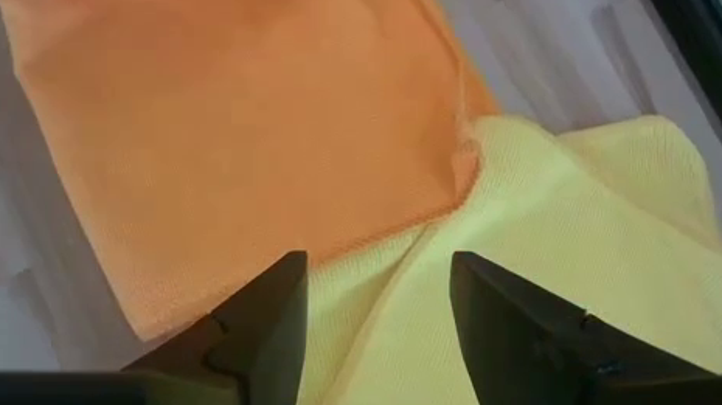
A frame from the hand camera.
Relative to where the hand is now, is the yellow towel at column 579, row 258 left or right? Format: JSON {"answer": "right"}
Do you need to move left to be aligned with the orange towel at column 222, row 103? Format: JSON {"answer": true}
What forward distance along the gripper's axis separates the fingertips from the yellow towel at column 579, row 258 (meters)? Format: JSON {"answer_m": 0.119}
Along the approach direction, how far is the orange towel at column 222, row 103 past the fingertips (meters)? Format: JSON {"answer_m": 0.131}
